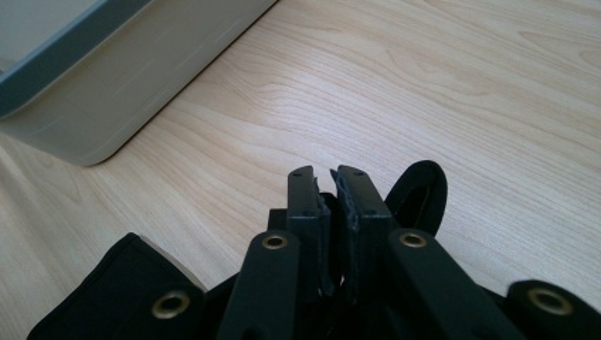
farther item, the spot at (485, 116) vs the spot at (145, 135):
the spot at (145, 135)
shallower of the spot at (99, 313) and the spot at (177, 126):
the spot at (99, 313)
measured depth of the spot at (226, 184):
209mm
the spot at (525, 60) camera depth:
211mm
depth to the spot at (472, 132):
196mm
